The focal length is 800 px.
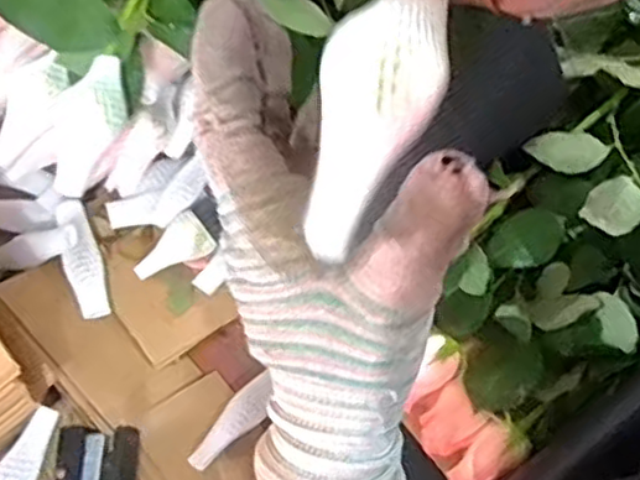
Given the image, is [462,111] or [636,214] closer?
[636,214]

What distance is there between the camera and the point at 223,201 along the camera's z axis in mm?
257

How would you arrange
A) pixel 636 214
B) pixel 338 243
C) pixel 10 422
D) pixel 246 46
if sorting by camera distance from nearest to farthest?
pixel 338 243 < pixel 246 46 < pixel 636 214 < pixel 10 422

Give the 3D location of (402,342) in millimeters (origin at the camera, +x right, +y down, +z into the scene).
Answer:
(25, 31, 242)

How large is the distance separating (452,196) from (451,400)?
10.65 inches

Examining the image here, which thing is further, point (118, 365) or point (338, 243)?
point (118, 365)

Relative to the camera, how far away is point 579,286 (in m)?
0.465

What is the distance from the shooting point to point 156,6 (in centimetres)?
48.4

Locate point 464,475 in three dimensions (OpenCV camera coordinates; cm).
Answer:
(8.2, 13.4, 44.3)

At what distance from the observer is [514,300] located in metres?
0.476

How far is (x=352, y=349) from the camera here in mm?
242

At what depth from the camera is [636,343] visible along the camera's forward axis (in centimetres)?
43.7

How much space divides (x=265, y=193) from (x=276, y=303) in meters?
0.035

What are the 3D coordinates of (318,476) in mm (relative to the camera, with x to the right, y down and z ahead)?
(0, 79, 263)

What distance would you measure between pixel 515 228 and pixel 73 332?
1.046 ft

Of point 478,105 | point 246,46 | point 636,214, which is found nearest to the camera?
point 246,46

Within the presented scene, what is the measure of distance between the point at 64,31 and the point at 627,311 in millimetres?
358

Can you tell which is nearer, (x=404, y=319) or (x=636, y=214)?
(x=404, y=319)

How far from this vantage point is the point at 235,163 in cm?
25.1

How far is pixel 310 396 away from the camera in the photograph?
0.254 metres

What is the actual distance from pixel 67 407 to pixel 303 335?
13.95 inches

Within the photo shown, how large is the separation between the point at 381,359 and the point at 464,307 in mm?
230

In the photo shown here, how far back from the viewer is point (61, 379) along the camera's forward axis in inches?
21.82
